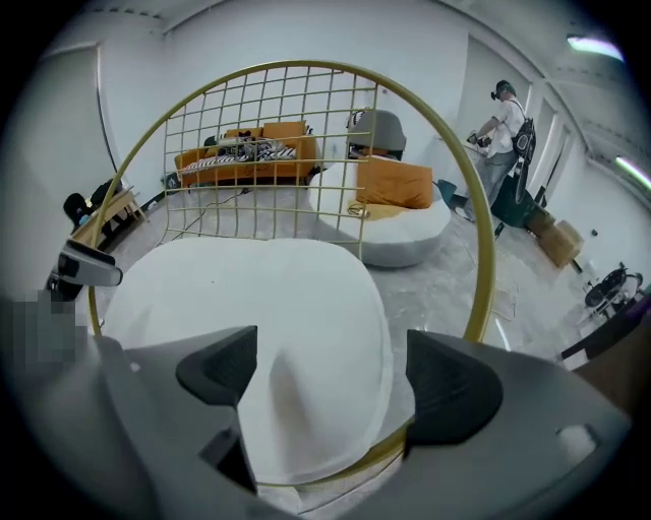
* **the surface at x=234, y=217/the surface at x=301, y=246 closer to camera:** the surface at x=301, y=246
* **camera range to the surface at x=435, y=248:** 76 cm
* **far object the surface at x=454, y=229 vs the surface at x=225, y=282:** the surface at x=454, y=229
* **closer one (the surface at x=194, y=265, the surface at x=307, y=233):** the surface at x=194, y=265
